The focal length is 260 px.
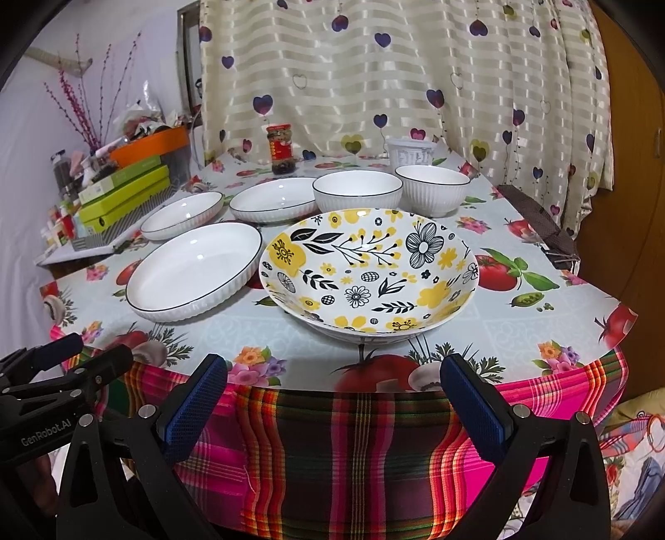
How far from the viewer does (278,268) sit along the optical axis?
0.695ft

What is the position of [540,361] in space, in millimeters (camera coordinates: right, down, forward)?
(166, 63, 147)

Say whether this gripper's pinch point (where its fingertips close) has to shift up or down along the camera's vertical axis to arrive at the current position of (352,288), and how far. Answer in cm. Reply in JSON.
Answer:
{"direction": "up", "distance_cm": 3.1}

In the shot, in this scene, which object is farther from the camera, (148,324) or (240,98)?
(240,98)

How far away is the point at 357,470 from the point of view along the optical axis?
0.472 ft

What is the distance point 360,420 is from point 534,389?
5.17 inches

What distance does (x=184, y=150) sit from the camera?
0.715 meters

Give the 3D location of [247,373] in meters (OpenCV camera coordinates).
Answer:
(-0.061, 0.066, 0.170)

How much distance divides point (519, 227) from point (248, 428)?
446mm

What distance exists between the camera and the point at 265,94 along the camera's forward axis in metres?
0.594

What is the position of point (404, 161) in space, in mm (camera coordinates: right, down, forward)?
(153, -254, 481)

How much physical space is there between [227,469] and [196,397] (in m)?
0.128

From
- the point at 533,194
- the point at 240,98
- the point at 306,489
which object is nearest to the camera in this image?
the point at 306,489

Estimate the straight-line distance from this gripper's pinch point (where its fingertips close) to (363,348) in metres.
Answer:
0.063

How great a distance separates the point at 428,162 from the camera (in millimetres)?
481

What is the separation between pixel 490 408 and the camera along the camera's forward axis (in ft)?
0.210

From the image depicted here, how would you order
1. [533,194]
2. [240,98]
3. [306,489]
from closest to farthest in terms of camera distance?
1. [306,489]
2. [240,98]
3. [533,194]

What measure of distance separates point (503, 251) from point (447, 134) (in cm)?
57.4

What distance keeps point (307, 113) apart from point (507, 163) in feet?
2.153

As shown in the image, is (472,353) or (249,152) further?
(249,152)

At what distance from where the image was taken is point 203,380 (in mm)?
84

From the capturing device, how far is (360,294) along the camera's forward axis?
22.1 centimetres

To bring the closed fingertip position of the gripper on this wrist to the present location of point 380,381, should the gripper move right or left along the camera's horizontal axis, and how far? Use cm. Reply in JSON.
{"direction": "right", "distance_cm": 3.1}

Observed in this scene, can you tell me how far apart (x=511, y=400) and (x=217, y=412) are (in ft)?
0.690

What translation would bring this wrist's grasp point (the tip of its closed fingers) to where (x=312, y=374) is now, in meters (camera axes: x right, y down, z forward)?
(-0.014, 0.027, 0.040)

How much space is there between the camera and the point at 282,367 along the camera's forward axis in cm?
17.5

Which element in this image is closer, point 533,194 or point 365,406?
point 365,406
